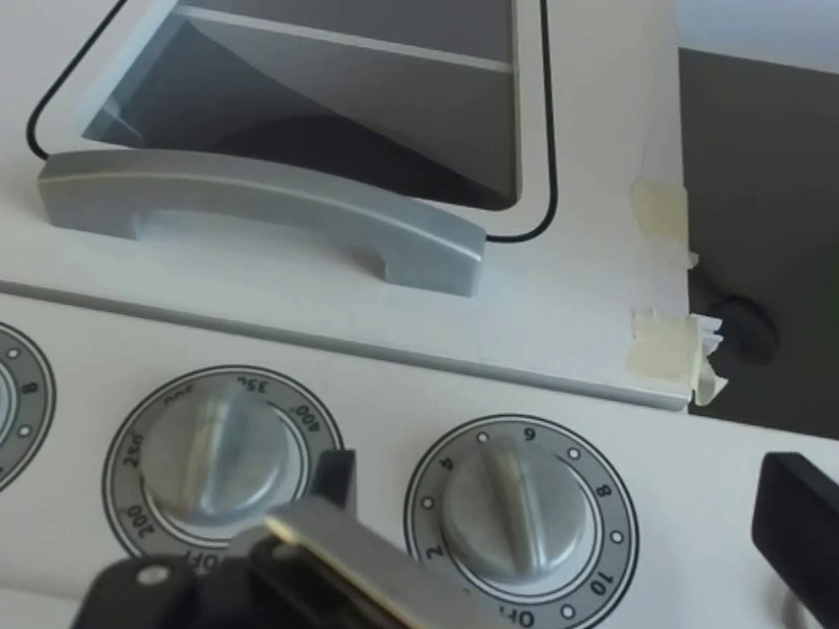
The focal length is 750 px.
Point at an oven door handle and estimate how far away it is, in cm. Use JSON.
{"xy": [259, 205], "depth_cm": 19.9}
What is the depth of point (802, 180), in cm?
35.3
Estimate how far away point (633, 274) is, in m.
0.228
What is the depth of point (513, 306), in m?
0.218
